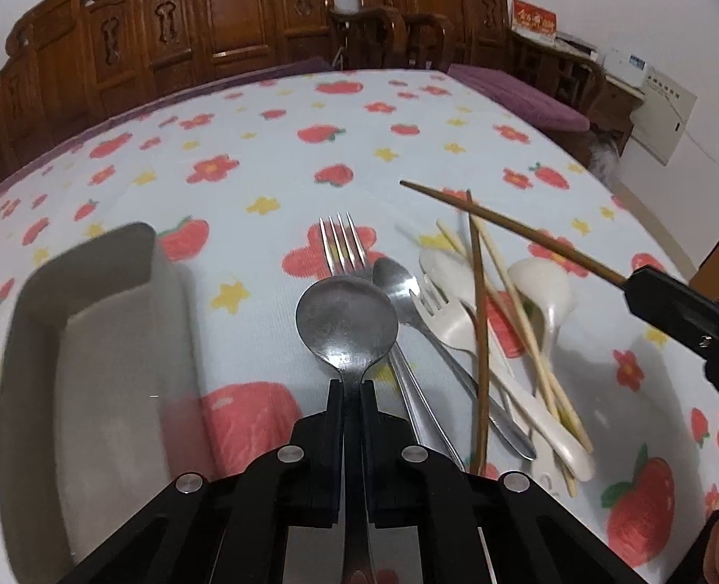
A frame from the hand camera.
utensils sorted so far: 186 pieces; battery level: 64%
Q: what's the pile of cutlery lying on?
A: a patterned tablecloth
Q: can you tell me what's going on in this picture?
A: a black gripper holds a metal spoon over a table with a strawberry-print cloth, where forks, spoons and chopsticks lie in a pile beside an empty grey container.
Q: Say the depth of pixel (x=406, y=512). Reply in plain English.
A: About 6 centimetres.
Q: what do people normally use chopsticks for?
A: picking up food to eat
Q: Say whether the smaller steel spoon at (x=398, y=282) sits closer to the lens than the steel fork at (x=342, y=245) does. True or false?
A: True
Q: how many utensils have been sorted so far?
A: 186 pieces have been sorted so far.
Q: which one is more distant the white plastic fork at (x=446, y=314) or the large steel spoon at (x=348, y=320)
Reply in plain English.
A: Looks like the white plastic fork.
